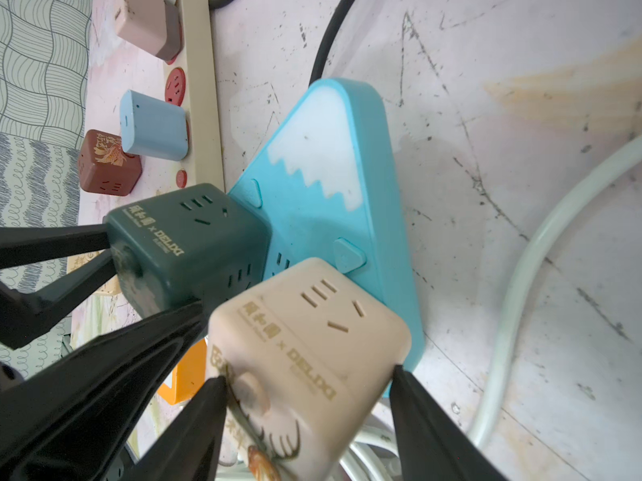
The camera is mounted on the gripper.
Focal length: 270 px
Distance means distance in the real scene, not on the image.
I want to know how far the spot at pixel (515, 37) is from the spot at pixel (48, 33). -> The 3D distance between the spot at pixel (515, 37) and the spot at pixel (48, 33) comes to 78.6 centimetres.
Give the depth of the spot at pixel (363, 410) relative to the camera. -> The estimated depth of the spot at pixel (363, 410) from the camera is 7.9 centimetres.
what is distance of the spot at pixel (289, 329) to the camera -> In this image, the depth of the spot at pixel (289, 329) is roughly 8.8 centimetres.
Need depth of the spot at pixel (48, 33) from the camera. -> From where the picture was taken, the spot at pixel (48, 33) is about 49.3 centimetres away.
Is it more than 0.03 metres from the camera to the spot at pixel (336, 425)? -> Yes.
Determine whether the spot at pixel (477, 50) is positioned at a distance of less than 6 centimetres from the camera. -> No.
